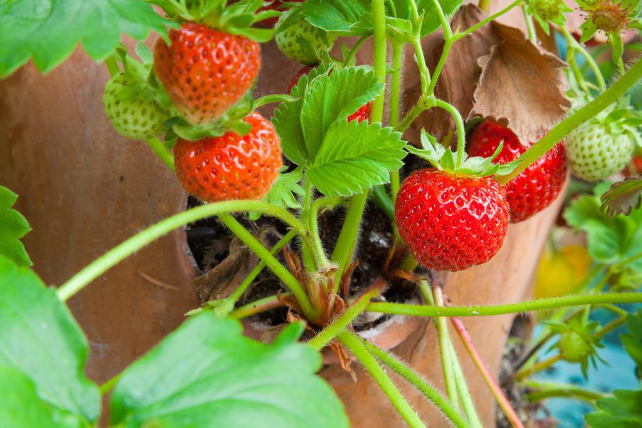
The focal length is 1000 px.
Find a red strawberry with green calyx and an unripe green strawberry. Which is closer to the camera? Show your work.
Red strawberry with green calyx: at (452, 209), depth ≈ 30.4 cm
Unripe green strawberry: at (598, 150), depth ≈ 35.6 cm
Compare the depths: 30.4 < 35.6
Answer: red strawberry with green calyx
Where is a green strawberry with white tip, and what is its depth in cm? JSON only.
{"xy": [132, 111], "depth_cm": 27.8}
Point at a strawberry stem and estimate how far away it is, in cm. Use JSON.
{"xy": [172, 225], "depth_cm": 25.4}
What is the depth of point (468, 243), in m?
0.307
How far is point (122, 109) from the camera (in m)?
0.279
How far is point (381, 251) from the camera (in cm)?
37.1
